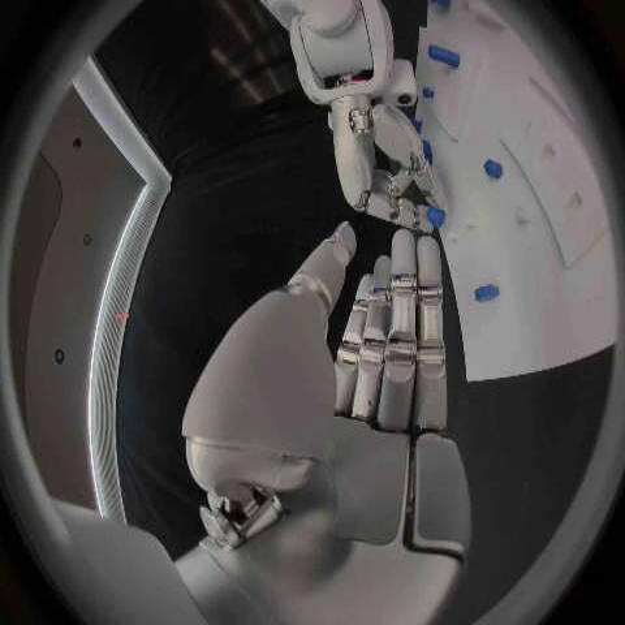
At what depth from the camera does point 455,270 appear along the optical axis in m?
0.222

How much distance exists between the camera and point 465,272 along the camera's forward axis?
0.197 m

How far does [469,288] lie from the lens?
189mm

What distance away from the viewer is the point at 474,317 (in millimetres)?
180
